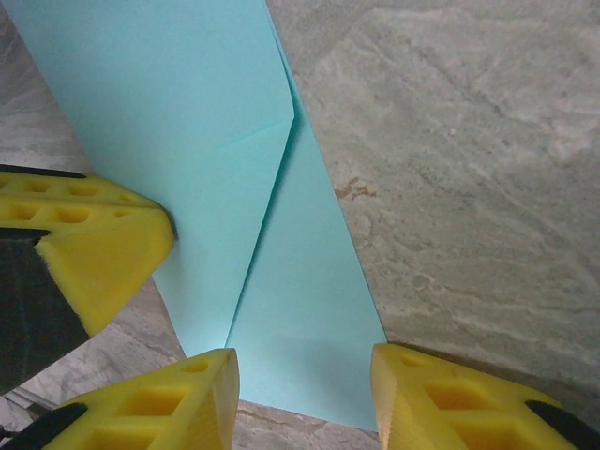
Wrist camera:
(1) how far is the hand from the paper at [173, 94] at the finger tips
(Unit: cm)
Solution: ~8.2 centimeters
